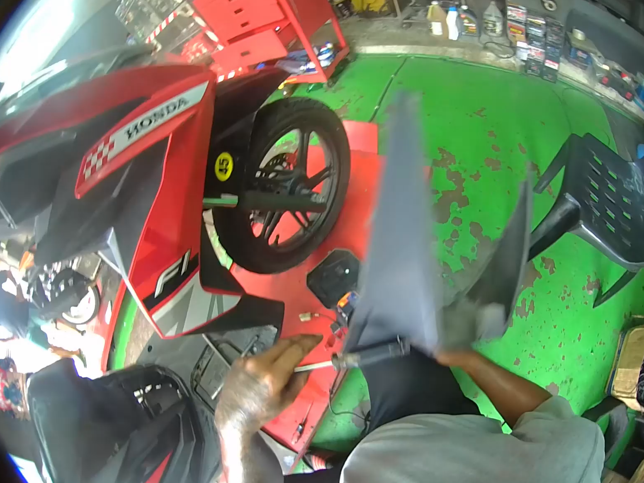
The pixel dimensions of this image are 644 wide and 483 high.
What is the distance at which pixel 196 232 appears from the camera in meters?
0.287

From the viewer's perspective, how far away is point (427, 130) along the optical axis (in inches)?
39.78

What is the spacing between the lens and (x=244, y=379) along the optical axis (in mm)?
246

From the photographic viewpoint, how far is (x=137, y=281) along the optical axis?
21.4 cm

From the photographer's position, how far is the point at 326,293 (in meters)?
0.780

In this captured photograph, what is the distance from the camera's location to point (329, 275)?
0.800 meters

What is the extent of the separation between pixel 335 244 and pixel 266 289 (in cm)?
28.3

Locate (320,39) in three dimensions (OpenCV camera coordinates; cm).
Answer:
(-4.9, -178.3, 172.5)

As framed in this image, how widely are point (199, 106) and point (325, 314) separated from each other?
65.5 centimetres

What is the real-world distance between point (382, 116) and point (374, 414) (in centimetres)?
127.4

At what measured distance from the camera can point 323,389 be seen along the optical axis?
68.4 centimetres

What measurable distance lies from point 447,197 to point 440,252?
23.2 centimetres

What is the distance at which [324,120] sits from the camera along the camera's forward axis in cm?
59.3

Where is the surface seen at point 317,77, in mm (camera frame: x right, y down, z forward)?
(-43, -969, 1286)

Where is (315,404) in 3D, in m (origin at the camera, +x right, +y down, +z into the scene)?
(-0.028, 0.497, 0.665)

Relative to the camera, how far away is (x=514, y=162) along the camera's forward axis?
32.70 inches
